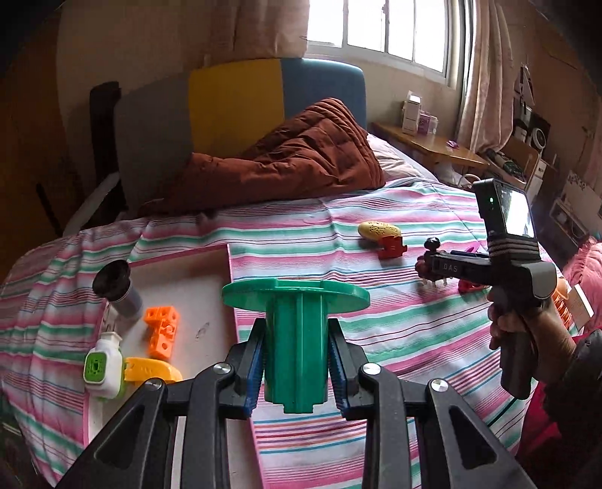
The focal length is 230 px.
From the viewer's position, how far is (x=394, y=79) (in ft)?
3.186

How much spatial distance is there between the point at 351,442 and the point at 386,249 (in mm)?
267

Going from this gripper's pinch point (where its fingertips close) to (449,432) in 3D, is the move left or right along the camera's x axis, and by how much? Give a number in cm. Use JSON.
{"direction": "right", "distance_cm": 4.2}

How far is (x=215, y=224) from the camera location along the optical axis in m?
0.381

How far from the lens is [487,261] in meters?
0.163

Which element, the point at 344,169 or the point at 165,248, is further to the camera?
the point at 344,169

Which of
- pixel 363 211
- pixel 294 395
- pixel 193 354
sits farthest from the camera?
pixel 363 211

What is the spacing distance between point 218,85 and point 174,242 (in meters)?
0.741

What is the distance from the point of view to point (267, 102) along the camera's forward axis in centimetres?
74.6

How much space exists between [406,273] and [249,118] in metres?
0.811

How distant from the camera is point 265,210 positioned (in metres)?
0.418

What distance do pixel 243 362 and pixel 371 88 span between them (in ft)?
4.807

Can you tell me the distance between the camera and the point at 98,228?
1.323 feet

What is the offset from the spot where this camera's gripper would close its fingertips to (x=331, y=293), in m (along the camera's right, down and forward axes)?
(0.015, -0.022, -0.034)

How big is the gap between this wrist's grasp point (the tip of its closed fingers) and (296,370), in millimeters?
48

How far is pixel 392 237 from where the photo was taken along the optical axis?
33.4cm

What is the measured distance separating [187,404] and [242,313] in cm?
20.6

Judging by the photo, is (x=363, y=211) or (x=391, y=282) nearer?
(x=391, y=282)

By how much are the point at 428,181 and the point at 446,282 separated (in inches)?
15.11

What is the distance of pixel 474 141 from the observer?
1073 millimetres

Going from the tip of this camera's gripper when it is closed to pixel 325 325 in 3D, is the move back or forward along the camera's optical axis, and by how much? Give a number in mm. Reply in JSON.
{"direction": "back", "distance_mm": 35}

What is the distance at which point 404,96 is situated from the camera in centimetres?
104.4

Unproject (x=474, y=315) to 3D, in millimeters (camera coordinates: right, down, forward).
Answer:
(262, 76, 259)

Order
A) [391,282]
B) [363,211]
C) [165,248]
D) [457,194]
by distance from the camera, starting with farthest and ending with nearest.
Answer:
[457,194] > [363,211] > [165,248] > [391,282]

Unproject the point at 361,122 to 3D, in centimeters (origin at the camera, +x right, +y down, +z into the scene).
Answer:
(29.3, -62.6, 86.6)

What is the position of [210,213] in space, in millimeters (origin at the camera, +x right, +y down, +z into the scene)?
(-161, -93, 411)

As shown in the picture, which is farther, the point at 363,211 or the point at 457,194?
the point at 457,194
